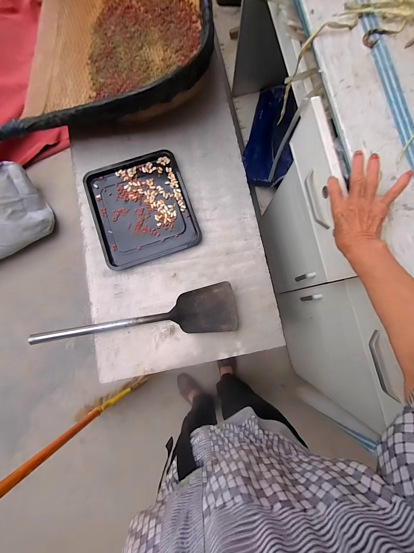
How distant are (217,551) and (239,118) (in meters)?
1.48

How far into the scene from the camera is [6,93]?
123.2cm

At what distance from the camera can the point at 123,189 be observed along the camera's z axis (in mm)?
681

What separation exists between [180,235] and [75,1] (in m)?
0.82

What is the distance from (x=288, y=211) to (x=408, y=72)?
40.0cm

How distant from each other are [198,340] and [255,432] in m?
0.25

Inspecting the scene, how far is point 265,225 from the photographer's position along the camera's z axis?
1.05 metres

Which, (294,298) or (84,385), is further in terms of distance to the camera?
(84,385)

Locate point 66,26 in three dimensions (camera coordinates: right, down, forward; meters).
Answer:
(-0.429, -0.760, 0.736)

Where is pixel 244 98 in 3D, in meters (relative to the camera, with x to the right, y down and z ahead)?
(0.192, -0.915, 1.250)

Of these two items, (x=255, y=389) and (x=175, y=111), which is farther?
(x=255, y=389)

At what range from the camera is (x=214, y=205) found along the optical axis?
0.68 meters

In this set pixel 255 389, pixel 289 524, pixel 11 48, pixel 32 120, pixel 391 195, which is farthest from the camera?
pixel 11 48

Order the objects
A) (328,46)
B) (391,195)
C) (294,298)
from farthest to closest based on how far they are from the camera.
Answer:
(294,298), (328,46), (391,195)

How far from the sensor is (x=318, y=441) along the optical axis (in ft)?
3.00

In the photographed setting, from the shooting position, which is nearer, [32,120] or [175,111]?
[32,120]

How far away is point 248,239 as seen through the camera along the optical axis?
0.67 m

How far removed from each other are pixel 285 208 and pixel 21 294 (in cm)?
146.7

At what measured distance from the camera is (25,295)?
138.8 cm

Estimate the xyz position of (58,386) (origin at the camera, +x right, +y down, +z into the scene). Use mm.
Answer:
(-745, 550, 1209)

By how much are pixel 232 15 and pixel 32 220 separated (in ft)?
4.82

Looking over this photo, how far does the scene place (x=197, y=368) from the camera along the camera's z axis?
117.3 centimetres

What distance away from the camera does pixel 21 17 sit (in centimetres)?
129.9
